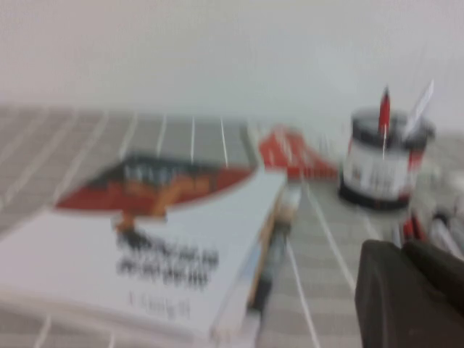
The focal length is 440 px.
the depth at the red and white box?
60.3 cm

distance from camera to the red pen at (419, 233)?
44.9 cm

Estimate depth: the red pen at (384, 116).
51.0 cm

